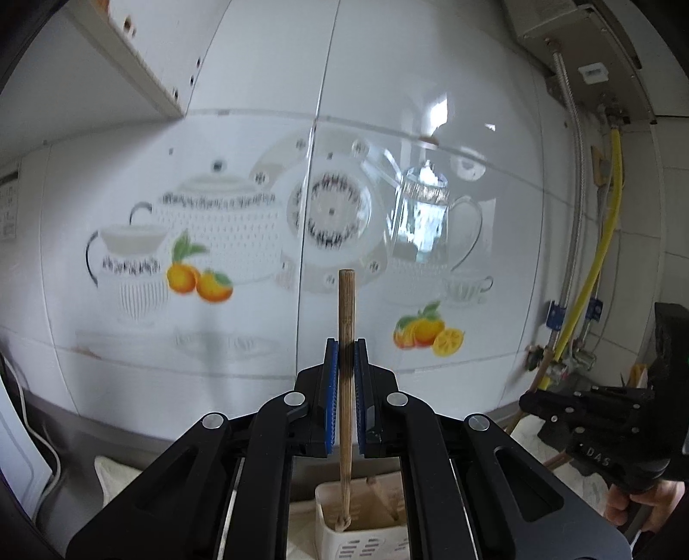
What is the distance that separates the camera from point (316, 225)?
0.23m

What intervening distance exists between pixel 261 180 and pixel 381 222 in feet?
0.38

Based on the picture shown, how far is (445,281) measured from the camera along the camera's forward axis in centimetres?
27.7

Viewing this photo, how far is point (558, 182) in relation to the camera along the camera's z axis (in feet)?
1.01

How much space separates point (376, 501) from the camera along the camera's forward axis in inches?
7.96

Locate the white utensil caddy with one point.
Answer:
(328, 530)

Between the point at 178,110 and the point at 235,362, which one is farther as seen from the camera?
the point at 235,362

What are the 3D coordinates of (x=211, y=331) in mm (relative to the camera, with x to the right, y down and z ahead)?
(-127, 49, 222)

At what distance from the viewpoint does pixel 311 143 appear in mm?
213

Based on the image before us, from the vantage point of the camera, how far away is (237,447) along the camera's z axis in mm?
63

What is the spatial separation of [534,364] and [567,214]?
10.28 inches

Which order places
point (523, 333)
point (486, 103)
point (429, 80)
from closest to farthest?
point (429, 80) < point (486, 103) < point (523, 333)

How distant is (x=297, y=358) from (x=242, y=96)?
256mm

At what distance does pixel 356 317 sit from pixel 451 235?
133 millimetres

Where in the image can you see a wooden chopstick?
(347, 328)

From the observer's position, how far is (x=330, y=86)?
8.04 inches

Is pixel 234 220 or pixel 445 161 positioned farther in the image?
pixel 445 161

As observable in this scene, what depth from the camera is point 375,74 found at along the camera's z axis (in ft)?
0.69

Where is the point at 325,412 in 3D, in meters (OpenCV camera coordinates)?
(-0.007, 0.042, 0.076)
